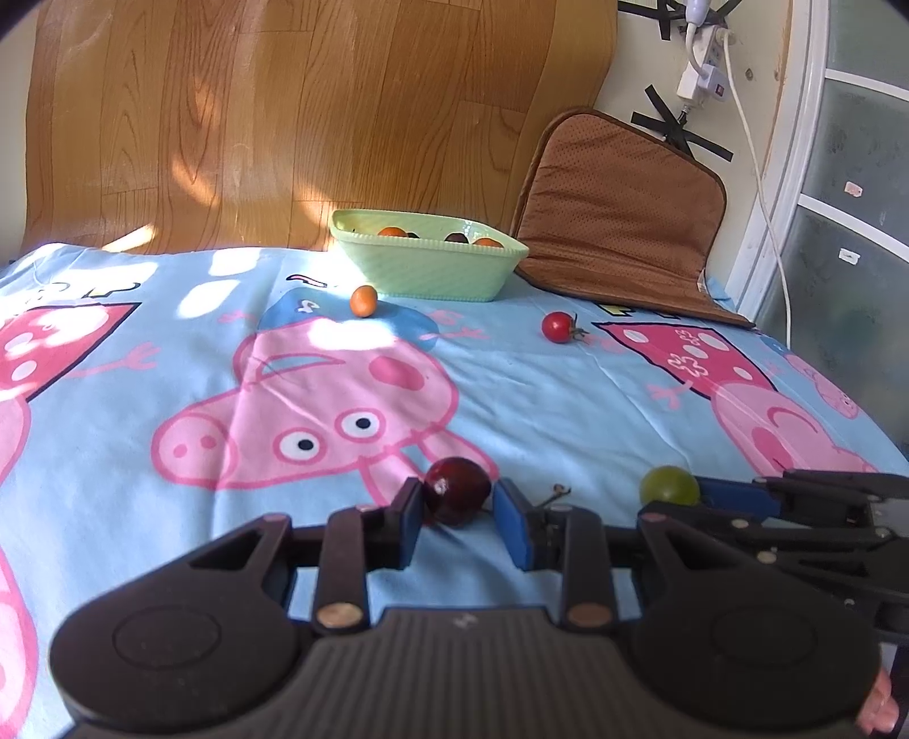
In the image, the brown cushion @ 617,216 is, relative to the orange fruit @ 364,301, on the right.
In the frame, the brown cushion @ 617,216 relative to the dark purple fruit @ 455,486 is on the right.
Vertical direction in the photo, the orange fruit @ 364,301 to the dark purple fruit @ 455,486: down.
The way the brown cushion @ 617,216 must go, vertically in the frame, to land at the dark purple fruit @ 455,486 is down.
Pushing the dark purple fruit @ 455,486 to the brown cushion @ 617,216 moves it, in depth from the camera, farther
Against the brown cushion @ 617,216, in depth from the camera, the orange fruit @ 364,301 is closer.
